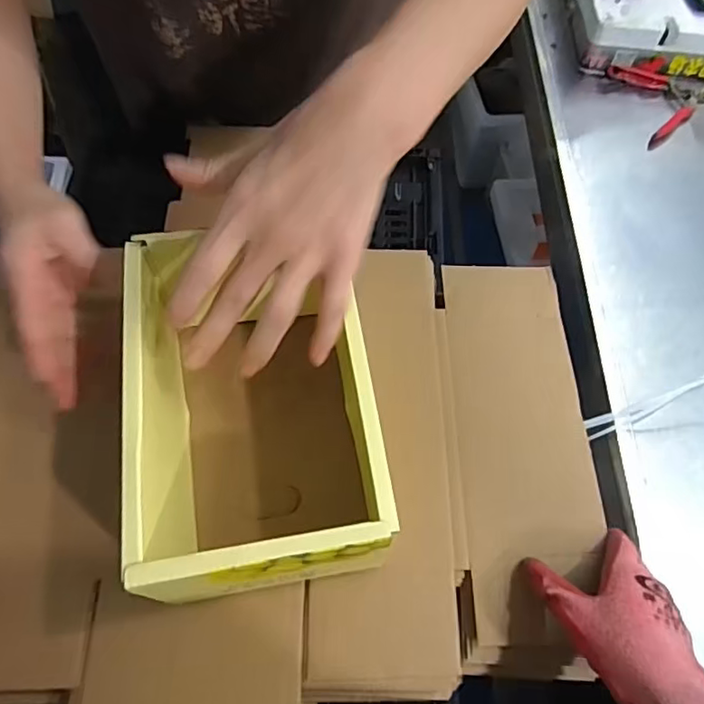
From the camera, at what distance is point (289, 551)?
30.2 centimetres

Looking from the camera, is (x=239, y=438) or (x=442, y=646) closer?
(x=442, y=646)

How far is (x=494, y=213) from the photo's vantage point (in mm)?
1446

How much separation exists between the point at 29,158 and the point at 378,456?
39.6 centimetres

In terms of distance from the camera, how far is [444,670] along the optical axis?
0.374 meters

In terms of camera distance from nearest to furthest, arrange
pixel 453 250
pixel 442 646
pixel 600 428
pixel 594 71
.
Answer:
pixel 442 646 < pixel 600 428 < pixel 594 71 < pixel 453 250

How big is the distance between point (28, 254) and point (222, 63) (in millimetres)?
265

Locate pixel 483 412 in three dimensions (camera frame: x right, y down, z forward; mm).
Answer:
(107, 49, 458)

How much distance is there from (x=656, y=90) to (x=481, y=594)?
0.818 meters

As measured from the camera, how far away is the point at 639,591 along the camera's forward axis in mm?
340

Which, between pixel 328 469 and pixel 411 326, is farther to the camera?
pixel 411 326

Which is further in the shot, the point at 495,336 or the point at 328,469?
the point at 495,336

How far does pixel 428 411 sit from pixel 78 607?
11.15 inches

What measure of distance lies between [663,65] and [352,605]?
0.872 m

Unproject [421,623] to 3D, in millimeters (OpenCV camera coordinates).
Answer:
(48, 185, 387)

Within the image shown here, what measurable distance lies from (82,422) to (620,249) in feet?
2.003

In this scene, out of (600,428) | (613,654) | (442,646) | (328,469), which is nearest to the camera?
(613,654)

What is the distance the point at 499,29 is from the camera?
14.83 inches

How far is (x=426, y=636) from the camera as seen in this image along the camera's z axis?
0.384m

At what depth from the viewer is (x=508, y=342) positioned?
49.1cm

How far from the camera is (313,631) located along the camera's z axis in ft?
1.260

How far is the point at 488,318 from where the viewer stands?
0.504 meters

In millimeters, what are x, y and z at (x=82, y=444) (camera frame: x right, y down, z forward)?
(-203, 71, 448)
